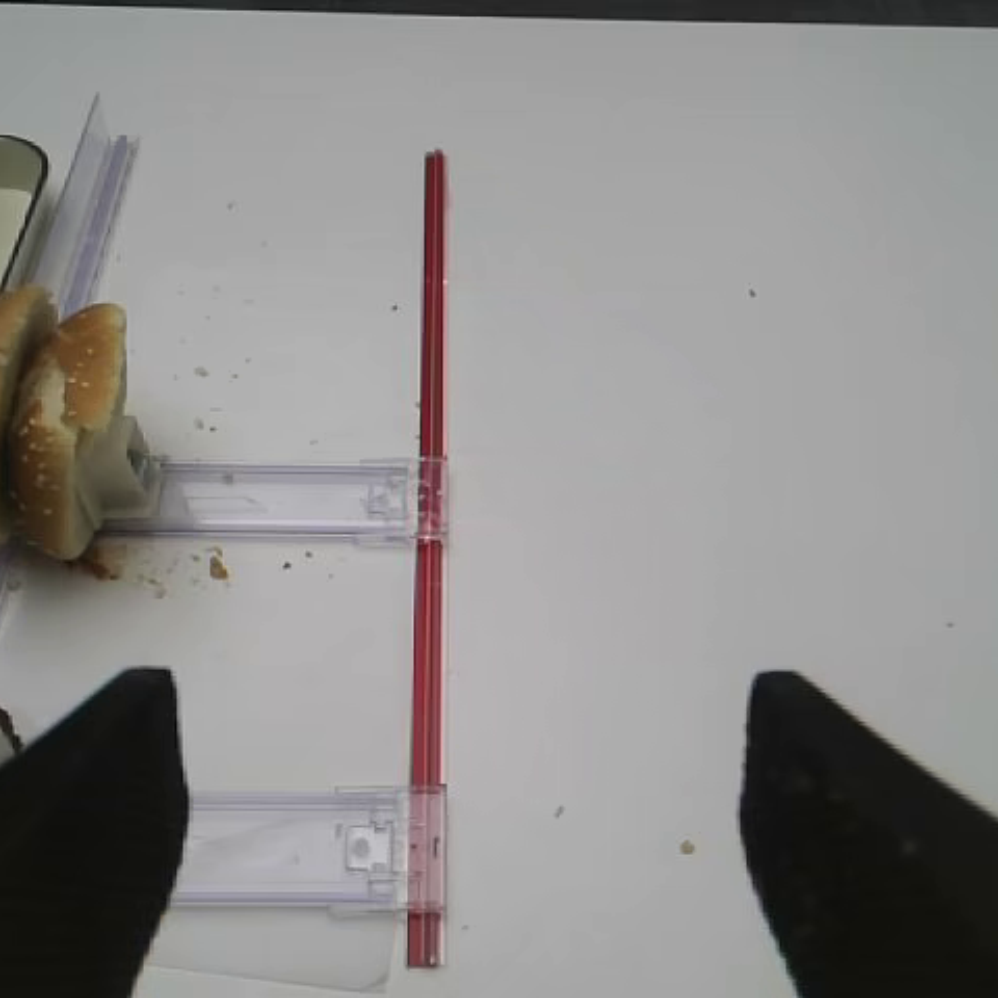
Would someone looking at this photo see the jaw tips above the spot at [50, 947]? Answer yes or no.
Yes.
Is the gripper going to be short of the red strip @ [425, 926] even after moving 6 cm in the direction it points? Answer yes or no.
Yes.
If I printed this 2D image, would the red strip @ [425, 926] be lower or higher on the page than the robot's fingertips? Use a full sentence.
The red strip @ [425, 926] is lower in the 2D image.
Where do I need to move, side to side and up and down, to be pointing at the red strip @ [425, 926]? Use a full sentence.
Lining up the fingers on the red strip @ [425, 926] means moving them 1.1 cm left and 17.1 cm down.
